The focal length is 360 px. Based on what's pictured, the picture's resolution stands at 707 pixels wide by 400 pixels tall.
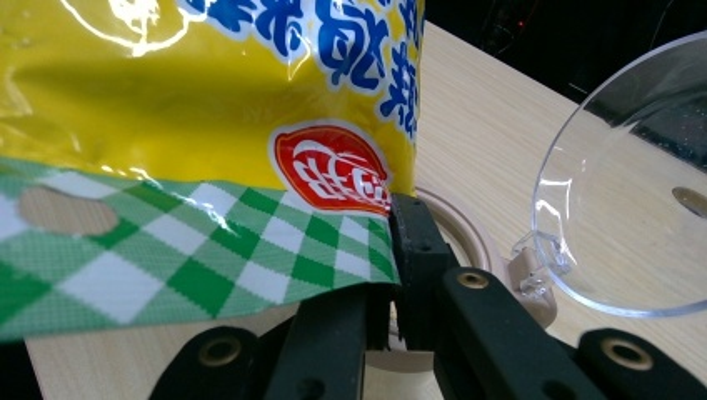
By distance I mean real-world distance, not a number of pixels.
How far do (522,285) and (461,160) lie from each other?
22.6 centimetres

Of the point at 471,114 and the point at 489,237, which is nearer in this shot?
the point at 489,237

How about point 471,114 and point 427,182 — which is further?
point 471,114

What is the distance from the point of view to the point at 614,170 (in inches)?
5.21

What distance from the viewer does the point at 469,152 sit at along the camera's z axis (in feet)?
1.174

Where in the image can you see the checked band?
(209, 242)

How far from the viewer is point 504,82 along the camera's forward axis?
492 mm

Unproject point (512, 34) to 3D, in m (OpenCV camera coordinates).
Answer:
(0.832, -0.862, 1.876)

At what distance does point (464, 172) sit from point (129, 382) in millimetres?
287

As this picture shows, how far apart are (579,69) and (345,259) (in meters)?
1.931

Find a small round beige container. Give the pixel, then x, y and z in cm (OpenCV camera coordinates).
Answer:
[467, 239], at (4.7, 1.6, 14.7)

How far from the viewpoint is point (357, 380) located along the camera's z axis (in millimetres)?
50

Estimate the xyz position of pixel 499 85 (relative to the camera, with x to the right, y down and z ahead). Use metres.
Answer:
(0.196, -0.152, 0.483)

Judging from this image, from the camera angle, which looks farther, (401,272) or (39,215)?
(39,215)

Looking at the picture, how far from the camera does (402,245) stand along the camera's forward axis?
78 millimetres

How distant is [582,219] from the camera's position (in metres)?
0.134

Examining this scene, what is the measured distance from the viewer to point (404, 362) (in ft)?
0.317

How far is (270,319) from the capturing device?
0.200 meters

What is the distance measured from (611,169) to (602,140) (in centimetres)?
1.1
